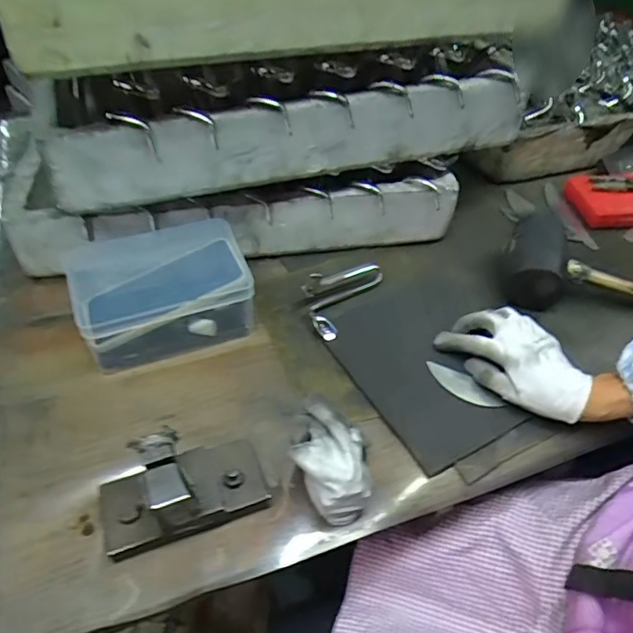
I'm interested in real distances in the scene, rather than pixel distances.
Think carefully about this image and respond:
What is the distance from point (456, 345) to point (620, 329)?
0.24 m

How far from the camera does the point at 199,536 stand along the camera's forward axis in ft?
1.42

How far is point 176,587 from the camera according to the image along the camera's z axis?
0.41 meters

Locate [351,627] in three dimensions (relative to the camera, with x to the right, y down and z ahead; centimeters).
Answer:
(3.4, 30.7, 52.6)

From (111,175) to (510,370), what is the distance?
1.417 feet

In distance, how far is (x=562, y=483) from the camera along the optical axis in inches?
21.68

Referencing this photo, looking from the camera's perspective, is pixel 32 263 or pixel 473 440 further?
pixel 32 263

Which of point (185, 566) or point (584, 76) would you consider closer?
point (185, 566)

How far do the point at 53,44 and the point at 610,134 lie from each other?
32.45 inches

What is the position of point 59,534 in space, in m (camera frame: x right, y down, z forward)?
(-0.211, 0.178, 0.435)

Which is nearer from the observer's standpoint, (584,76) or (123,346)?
(123,346)

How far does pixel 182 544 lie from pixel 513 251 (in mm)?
490

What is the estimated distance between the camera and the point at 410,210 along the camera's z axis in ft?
2.24

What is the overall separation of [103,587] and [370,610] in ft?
0.88

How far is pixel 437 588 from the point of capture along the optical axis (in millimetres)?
532

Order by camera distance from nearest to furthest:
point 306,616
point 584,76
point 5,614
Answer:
point 5,614 < point 306,616 < point 584,76

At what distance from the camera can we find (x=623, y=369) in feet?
1.63

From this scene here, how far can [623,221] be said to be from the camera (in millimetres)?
780

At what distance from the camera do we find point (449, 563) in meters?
0.54

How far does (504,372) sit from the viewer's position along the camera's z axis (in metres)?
0.53

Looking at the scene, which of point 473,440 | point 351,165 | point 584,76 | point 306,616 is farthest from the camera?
point 584,76

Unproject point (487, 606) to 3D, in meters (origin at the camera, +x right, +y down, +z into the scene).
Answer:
(0.166, 0.281, 0.515)

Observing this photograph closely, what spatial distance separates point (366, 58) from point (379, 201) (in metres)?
0.17
